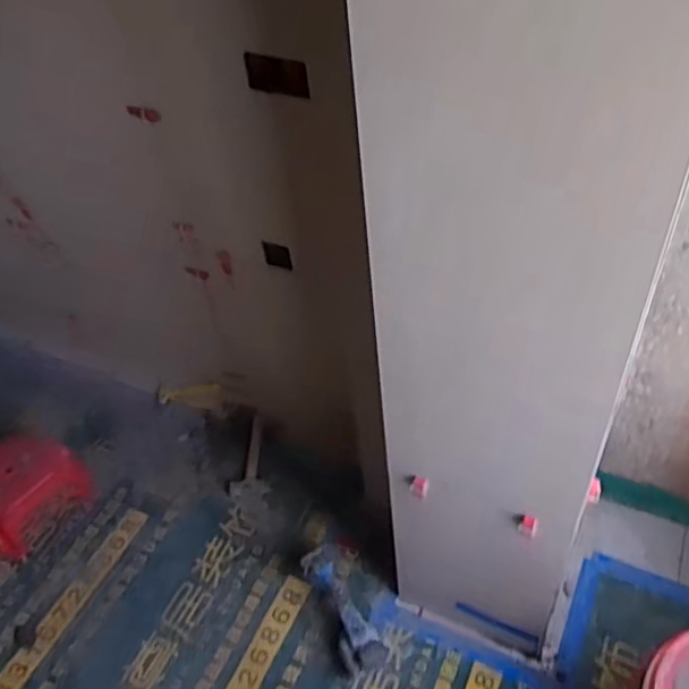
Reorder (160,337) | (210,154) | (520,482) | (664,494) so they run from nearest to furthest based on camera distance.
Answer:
(520,482) < (210,154) < (664,494) < (160,337)

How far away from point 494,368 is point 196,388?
4.028ft

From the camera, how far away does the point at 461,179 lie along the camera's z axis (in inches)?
28.10

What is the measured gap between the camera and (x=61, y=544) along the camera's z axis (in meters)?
1.719

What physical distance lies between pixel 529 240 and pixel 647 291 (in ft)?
0.454

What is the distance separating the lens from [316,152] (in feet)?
4.427

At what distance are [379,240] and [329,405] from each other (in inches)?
34.72

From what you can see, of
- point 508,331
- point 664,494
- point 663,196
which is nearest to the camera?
point 663,196

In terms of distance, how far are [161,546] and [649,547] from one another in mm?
1202

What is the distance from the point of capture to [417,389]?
3.271ft

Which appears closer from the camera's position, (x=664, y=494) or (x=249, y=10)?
(x=249, y=10)

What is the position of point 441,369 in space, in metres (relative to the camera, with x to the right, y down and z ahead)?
(0.140, 0.035, 0.948)

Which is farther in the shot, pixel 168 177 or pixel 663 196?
pixel 168 177

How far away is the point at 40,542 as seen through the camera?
5.654ft

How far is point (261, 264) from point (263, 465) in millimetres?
561

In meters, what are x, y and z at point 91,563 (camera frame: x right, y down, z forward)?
(-0.581, 0.507, 1.674)

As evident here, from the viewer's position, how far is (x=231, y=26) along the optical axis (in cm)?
130.4

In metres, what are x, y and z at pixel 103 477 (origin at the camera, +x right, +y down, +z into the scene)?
(-0.635, 0.352, 1.907)

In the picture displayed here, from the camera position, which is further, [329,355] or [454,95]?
[329,355]

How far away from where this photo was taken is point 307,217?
1.429 meters

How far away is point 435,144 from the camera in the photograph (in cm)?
69.6

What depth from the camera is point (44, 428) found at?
6.392ft

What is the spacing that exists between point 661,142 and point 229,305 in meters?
1.297
